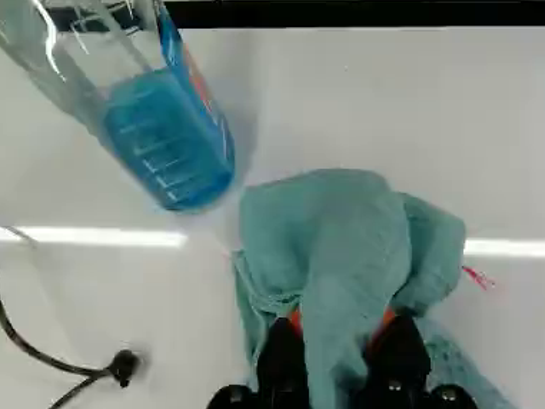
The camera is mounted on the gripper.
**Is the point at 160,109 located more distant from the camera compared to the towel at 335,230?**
yep

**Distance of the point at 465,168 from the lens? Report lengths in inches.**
9.1 in

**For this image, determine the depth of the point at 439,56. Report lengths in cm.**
28.0 cm

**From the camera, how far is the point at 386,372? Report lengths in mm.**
109 mm

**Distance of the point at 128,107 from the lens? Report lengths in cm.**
17.1 cm

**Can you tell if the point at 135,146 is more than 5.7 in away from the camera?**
yep

